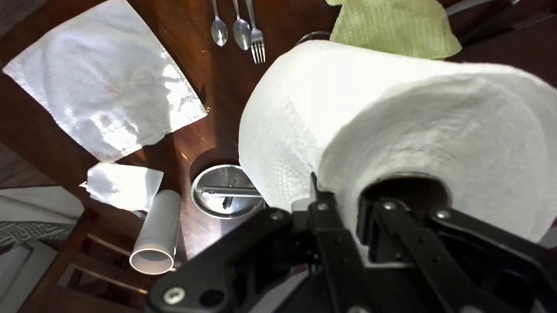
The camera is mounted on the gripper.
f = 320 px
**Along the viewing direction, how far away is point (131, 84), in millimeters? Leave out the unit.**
643

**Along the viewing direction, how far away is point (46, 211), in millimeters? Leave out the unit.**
1738

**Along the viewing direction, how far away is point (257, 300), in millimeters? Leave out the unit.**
108

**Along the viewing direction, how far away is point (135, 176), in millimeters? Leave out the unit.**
770

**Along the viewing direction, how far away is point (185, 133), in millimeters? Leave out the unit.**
726

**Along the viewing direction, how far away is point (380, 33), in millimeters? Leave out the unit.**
595

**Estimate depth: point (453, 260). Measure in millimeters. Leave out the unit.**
89

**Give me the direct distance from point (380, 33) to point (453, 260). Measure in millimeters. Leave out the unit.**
586

